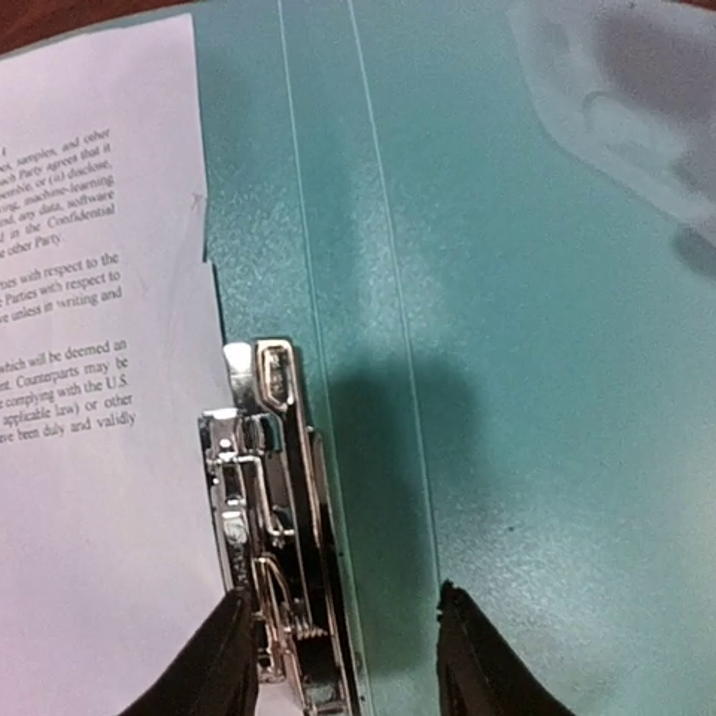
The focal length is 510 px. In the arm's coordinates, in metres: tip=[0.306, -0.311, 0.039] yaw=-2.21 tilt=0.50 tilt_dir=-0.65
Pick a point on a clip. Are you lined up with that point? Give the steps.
Clip: pixel (261, 446)
Going straight down, the gripper lands at: (346, 582)
Offset right in the image ≈ -0.019 m
Offset up in the image ≈ 0.032 m
Image right, in the arm's axes = (cos(yaw), sin(yaw)) = (cos(-2.21), sin(-2.21)) = (-0.597, -0.803)
Image up, in the arm's axes = (-sin(yaw), cos(yaw)) = (0.803, -0.597)
Move = offset right * image right + offset up * image up = -0.019 * (-0.597, -0.803) + 0.032 * (0.803, -0.597) = (0.037, -0.004) m
New position = tip + move = (0.306, -0.311) + (0.037, -0.004) = (0.343, -0.315) m
Length of the move = sqrt(0.037^2 + (-0.004)^2) = 0.037 m
Lined up (within 0.02 m)? 0.037 >= 0.02, so no
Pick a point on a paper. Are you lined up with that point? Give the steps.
Paper: pixel (48, 364)
Going straight down, the gripper lands at: (346, 582)
Offset right in the image ≈ -0.076 m
Offset up in the image ≈ 0.051 m
Image right, in the arm's axes = (cos(yaw), sin(yaw)) = (cos(-2.21), sin(-2.21)) = (-0.597, -0.803)
Image up, in the arm's axes = (-sin(yaw), cos(yaw)) = (0.803, -0.597)
Move = offset right * image right + offset up * image up = -0.076 * (-0.597, -0.803) + 0.051 * (0.803, -0.597) = (0.086, 0.031) m
New position = tip + move = (0.306, -0.311) + (0.086, 0.031) = (0.392, -0.280) m
Length of the move = sqrt(0.086^2 + 0.031^2) = 0.091 m
Lined up (within 0.02 m)? 0.091 >= 0.02, so no
